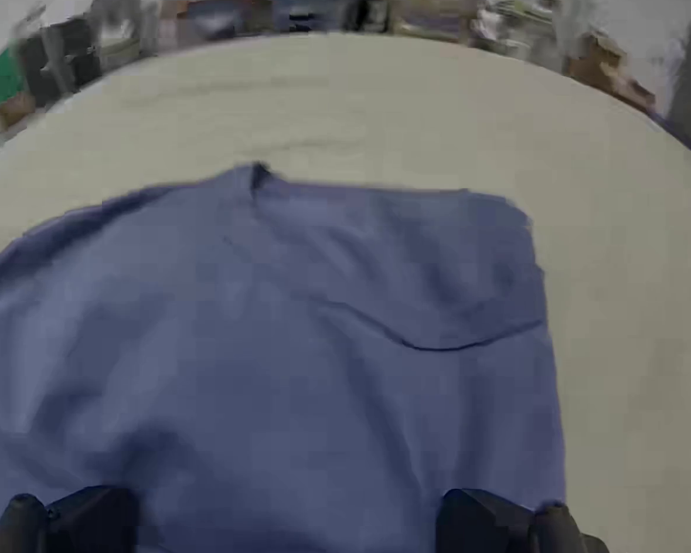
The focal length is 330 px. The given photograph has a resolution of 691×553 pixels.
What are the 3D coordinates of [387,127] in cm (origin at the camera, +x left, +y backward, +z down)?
(-3.2, -22.6, -10.6)

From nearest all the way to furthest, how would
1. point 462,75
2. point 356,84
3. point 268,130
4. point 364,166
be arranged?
1. point 364,166
2. point 268,130
3. point 356,84
4. point 462,75

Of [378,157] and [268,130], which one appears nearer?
[378,157]

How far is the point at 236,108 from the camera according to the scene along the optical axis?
0.265m

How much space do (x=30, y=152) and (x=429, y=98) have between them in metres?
0.506

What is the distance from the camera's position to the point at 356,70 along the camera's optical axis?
0.354 m

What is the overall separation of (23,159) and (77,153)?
176mm

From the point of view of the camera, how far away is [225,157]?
0.655 feet

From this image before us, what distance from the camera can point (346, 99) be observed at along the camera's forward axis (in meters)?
0.269

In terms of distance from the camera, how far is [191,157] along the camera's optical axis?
0.204 meters

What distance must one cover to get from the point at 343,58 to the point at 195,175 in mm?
341

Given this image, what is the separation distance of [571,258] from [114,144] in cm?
35.1

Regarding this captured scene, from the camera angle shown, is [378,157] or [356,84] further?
[356,84]

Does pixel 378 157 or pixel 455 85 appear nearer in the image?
pixel 378 157

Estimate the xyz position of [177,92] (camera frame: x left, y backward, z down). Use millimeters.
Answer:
(188, -337, -233)

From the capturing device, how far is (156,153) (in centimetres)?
21.5

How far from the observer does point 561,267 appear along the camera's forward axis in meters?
0.141

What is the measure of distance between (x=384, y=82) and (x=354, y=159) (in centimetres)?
18.7

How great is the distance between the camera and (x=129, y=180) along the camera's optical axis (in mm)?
192

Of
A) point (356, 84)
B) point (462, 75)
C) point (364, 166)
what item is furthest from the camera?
point (462, 75)

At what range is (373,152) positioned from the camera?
0.651ft

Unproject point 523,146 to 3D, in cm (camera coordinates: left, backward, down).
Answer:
(-13.6, -22.5, -10.2)

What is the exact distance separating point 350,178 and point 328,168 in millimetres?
17
